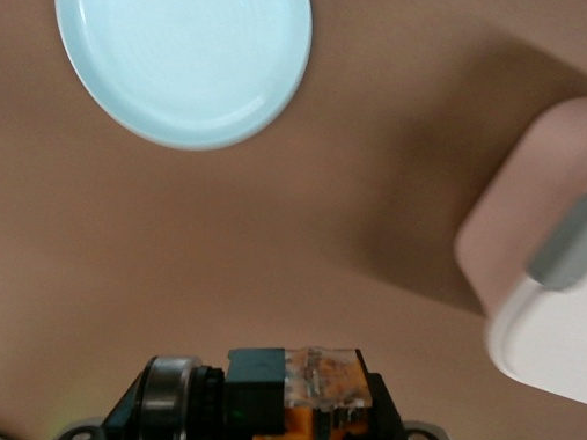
(1) Give the depth of the orange switch at column 296, row 417 relative to the camera.
a: 6.4 centimetres
b: 11.1 centimetres
c: 19.1 centimetres
d: 3.7 centimetres
Solution: b
(2) What's the camera depth reading for the spot at column 578, row 244?
a: 56.9 centimetres
b: 112.0 centimetres
c: 28.9 centimetres
Solution: c
(3) Between the orange switch at column 296, row 417 and the spot at column 578, row 244, what's the distance?
a: 45.2 centimetres
b: 25.7 centimetres
Solution: b
(4) Find the depth of the spot at column 205, row 38.
a: 35.2 centimetres
b: 20.1 centimetres
c: 61.9 centimetres
Solution: a
(5) camera to the spot at column 357, row 307 longer than camera to the spot at column 554, row 204?
a: No
b: Yes
Solution: b
(6) Assess if the spot at column 189, row 82 is at a larger distance from the camera than the spot at column 448, row 378.
a: No
b: Yes
Solution: a
(7) what depth is the spot at column 292, row 175 at
a: 19.5 centimetres
b: 41.8 centimetres
Solution: b
